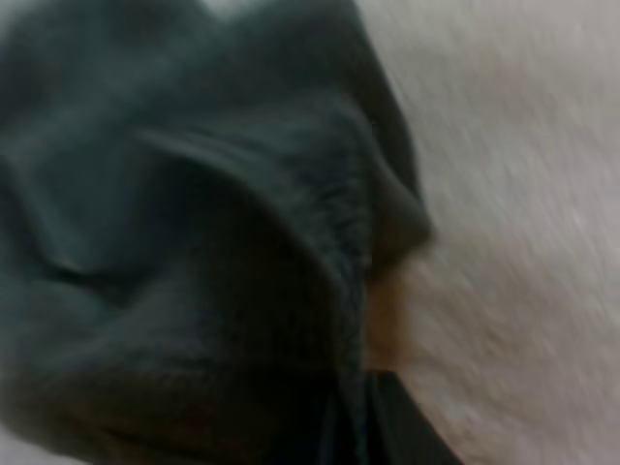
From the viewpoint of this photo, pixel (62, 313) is 0.216 m away.
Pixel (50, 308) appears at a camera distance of 0.217 m.
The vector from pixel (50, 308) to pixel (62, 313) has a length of 0.005 m.
